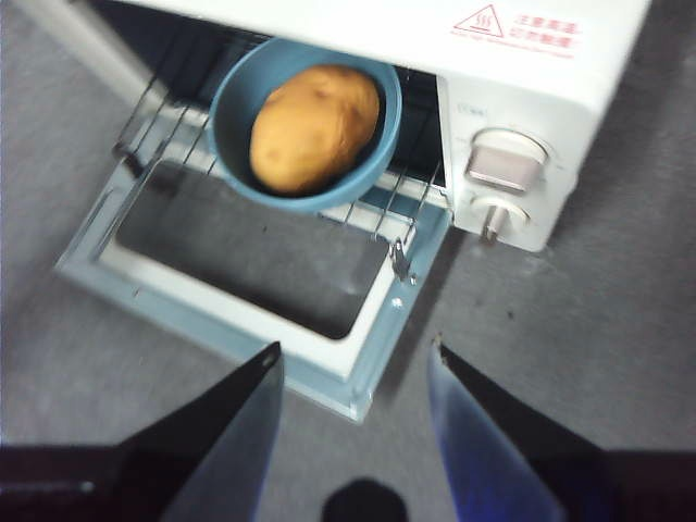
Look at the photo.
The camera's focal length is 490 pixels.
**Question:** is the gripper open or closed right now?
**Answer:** open

**Question:** What distance separates the tan oval potato at 313,127 from the camera?
**Answer:** 273 mm

**Question:** Relative to the camera, is the spot at 220,211 nearer than the spot at 509,310? Answer yes or no.
**Answer:** no

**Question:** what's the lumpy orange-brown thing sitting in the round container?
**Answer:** a potato

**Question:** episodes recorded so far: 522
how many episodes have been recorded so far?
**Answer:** 522 episodes

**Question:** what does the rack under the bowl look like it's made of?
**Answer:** it looks like it's made of thin metal wire.

